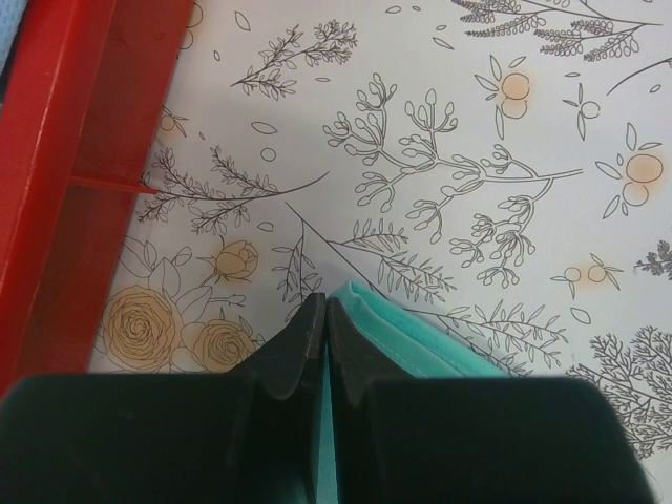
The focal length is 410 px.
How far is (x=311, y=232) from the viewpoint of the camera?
6.85 inches

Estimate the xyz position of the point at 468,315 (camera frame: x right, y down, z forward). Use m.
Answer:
(0.058, 0.024, 0.168)

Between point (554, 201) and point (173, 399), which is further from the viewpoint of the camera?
point (554, 201)

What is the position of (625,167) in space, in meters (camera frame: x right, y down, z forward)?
(0.114, -0.034, 0.156)

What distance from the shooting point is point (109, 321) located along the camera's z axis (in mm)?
190

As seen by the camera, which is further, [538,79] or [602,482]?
[538,79]

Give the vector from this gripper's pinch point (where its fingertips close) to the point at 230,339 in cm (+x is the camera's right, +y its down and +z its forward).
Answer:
(-4.2, 1.9, 3.3)

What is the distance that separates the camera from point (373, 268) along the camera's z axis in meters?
0.172

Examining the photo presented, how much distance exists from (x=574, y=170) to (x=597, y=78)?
3.5 centimetres

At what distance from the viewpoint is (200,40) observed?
0.175 meters

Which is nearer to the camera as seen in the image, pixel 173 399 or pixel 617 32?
pixel 173 399

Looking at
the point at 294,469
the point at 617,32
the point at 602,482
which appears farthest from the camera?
the point at 617,32

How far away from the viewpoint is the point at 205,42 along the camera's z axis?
174 millimetres

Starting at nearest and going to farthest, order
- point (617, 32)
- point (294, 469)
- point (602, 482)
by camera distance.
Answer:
point (602, 482) → point (294, 469) → point (617, 32)

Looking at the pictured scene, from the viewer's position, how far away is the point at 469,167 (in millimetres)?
164

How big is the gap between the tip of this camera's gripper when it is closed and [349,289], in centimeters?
2.5

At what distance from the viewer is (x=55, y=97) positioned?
0.335 ft

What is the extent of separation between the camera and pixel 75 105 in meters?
0.108

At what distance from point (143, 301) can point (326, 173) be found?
0.331 feet

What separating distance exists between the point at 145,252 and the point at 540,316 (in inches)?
6.72

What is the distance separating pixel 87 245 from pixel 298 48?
11.4 centimetres

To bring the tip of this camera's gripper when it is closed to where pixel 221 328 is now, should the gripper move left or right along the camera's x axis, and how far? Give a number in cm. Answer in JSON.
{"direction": "left", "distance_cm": 4.6}

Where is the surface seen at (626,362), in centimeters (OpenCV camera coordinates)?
(11.8, 4.2, 16.1)

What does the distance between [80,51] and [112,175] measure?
5.5cm

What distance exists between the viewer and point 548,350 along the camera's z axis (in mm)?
165

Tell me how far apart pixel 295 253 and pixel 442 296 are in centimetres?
6.4

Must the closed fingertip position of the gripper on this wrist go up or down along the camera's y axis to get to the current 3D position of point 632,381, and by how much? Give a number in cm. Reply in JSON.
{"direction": "down", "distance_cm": 3.2}
